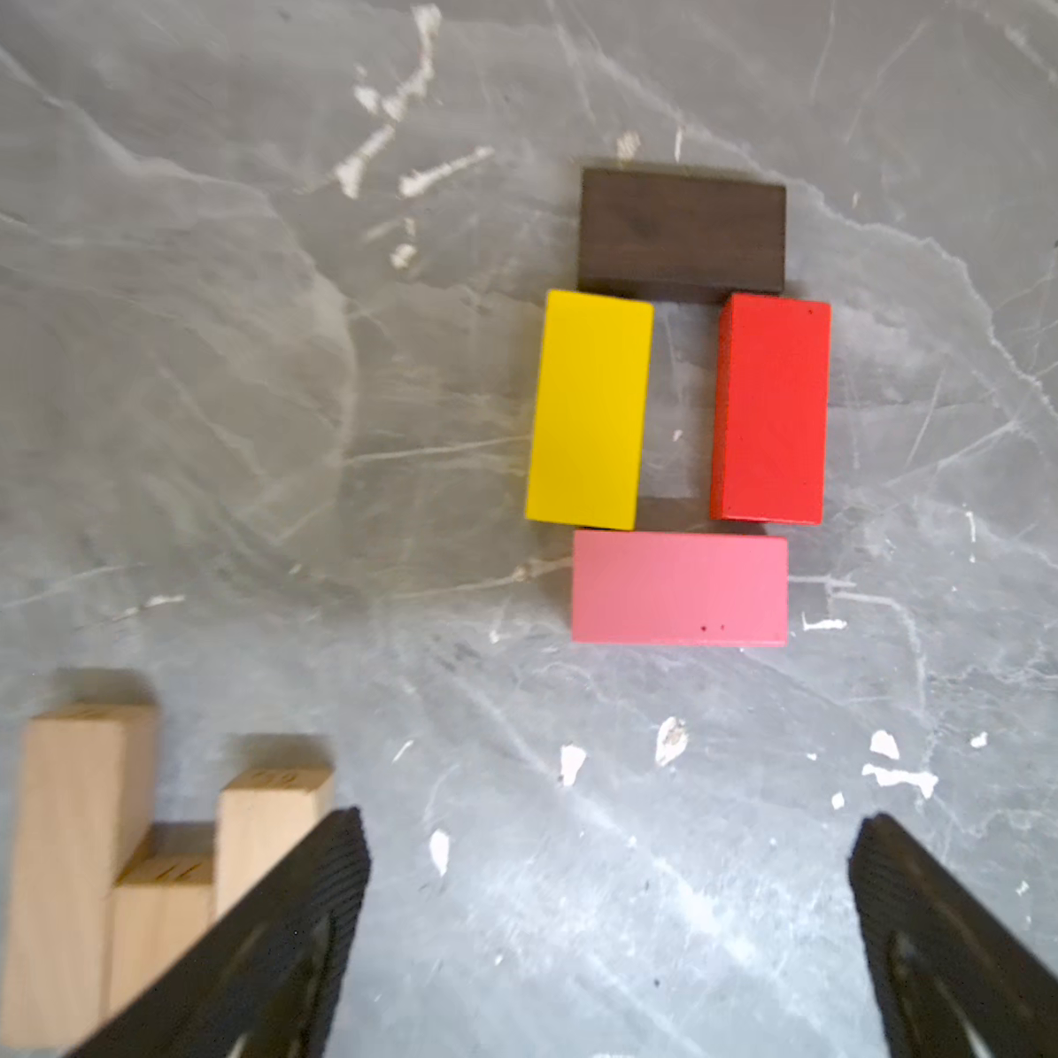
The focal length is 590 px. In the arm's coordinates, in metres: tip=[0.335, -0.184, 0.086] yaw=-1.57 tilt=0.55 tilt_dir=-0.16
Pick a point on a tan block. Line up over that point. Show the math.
Tan block: pixel (89, 745)
Going straight down, the gripper lands at: (574, 713)
Gap right in the image: about -0.124 m
Gap up in the image: about -0.002 m
Image right, in the arm's axes = (cos(yaw), sin(yaw)) = (cos(-1.57), sin(-1.57)) = (0.001, -1.000)
Image up, in the arm's axes = (-sin(yaw), cos(yaw)) = (1.000, 0.001)
Move = gap right * image right + gap up * image up = -0.124 * (0.001, -1.000) + (-0.002) * (1.000, 0.001) = (-0.002, 0.124) m
Goal = tip + move = (0.335, -0.184) + (-0.002, 0.124) = (0.333, -0.060) m
Length of the move = sqrt((-0.002)^2 + 0.124^2) = 0.124 m
Lined up before moving (within 0.02 m)? 0.124 >= 0.02, so no
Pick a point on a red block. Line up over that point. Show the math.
Red block: pixel (774, 333)
Going straight down, the gripper lands at: (574, 713)
Gap right in the image: about 0.057 m
Gap up in the image: about 0.102 m
Image right, in the arm's axes = (cos(yaw), sin(yaw)) = (cos(-1.57), sin(-1.57)) = (0.001, -1.000)
Image up, in the arm's axes = (-sin(yaw), cos(yaw)) = (1.000, 0.001)
Move = gap right * image right + gap up * image up = 0.057 * (0.001, -1.000) + 0.102 * (1.000, 0.001) = (0.102, -0.057) m
Goal = tip + move = (0.335, -0.184) + (0.102, -0.057) = (0.437, -0.241) m
Length of the move = sqrt(0.102^2 + (-0.057)^2) = 0.117 m
Lined up before moving (within 0.02 m)? 0.117 >= 0.02, so no
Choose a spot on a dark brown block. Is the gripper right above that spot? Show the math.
Dark brown block: pixel (679, 236)
Going straight down, the gripper lands at: (574, 713)
Gap right in the image: about 0.030 m
Gap up in the image: about 0.128 m
Image right, in the arm's axes = (cos(yaw), sin(yaw)) = (cos(-1.57), sin(-1.57)) = (0.001, -1.000)
Image up, in the arm's axes = (-sin(yaw), cos(yaw)) = (1.000, 0.001)
Move = gap right * image right + gap up * image up = 0.030 * (0.001, -1.000) + 0.128 * (1.000, 0.001) = (0.128, -0.030) m
Goal = tip + move = (0.335, -0.184) + (0.128, -0.030) = (0.463, -0.214) m
Length of the move = sqrt(0.128^2 + (-0.030)^2) = 0.131 m
Lined up (within 0.02 m)? 0.131 >= 0.02, so no
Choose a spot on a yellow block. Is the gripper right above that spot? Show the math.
Yellow block: pixel (597, 340)
Going straight down, the gripper lands at: (574, 713)
Gap right in the image: about 0.006 m
Gap up in the image: about 0.099 m
Image right, in the arm's axes = (cos(yaw), sin(yaw)) = (cos(-1.57), sin(-1.57)) = (0.001, -1.000)
Image up, in the arm's axes = (-sin(yaw), cos(yaw)) = (1.000, 0.001)
Move = gap right * image right + gap up * image up = 0.006 * (0.001, -1.000) + 0.099 * (1.000, 0.001) = (0.099, -0.006) m
Goal = tip + move = (0.335, -0.184) + (0.099, -0.006) = (0.434, -0.190) m
Length of the move = sqrt(0.099^2 + (-0.006)^2) = 0.099 m
Lined up (within 0.02 m)? 0.099 >= 0.02, so no
